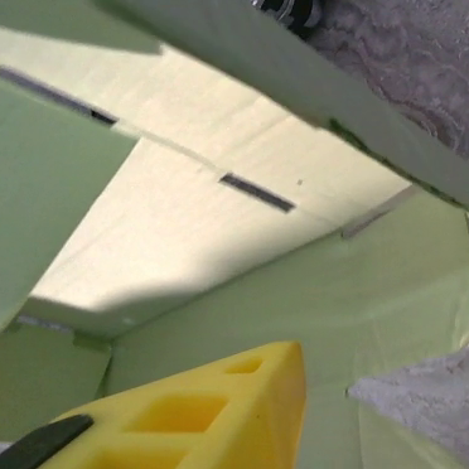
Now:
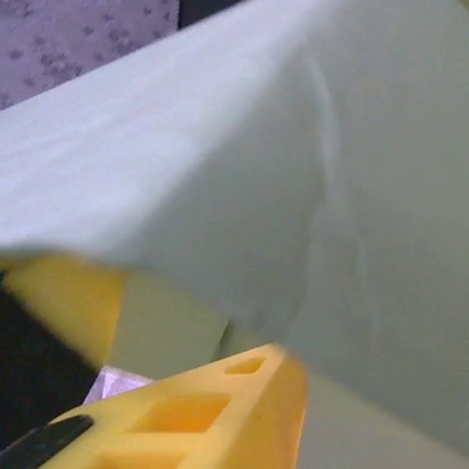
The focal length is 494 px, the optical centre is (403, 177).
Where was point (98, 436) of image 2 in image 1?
on the gripper
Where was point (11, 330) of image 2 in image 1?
out of view
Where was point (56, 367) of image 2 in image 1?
out of view
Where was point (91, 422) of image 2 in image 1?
on the gripper
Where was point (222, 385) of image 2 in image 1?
on the gripper
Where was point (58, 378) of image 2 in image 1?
out of view
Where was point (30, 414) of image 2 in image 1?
out of view
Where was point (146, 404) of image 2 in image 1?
on the gripper
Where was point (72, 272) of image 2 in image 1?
out of view
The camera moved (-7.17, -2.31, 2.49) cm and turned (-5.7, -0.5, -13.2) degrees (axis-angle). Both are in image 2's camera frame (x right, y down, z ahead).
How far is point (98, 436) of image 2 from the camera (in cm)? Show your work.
Same point in image 1: it moves with the camera, so can't triangulate
Estimated depth ≈ 6.1 cm
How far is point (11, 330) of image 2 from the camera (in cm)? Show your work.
Same point in image 1: out of view, so can't triangulate
Estimated depth ≈ 11.7 cm
